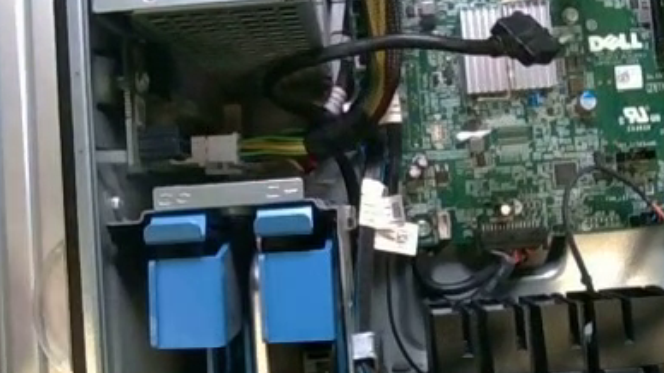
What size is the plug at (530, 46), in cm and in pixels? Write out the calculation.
True size ≈ 2.5 cm
Edge pixels: (502, 18), (546, 63)
Size in pixels = √((546 - 502)² + (63 - 18)²) = 63 px
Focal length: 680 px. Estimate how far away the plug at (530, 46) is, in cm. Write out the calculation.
Distance = focal length × true size / size in pixels = 680 × 2.5 / 63 = 27.0 cm
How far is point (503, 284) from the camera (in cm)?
33.9
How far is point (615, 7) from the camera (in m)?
0.34
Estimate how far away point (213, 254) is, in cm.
20.2
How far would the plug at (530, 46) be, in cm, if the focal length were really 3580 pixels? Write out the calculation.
Distance = focal length × true size / size in pixels = 3580 × 2.5 / 63 = 142.1 cm
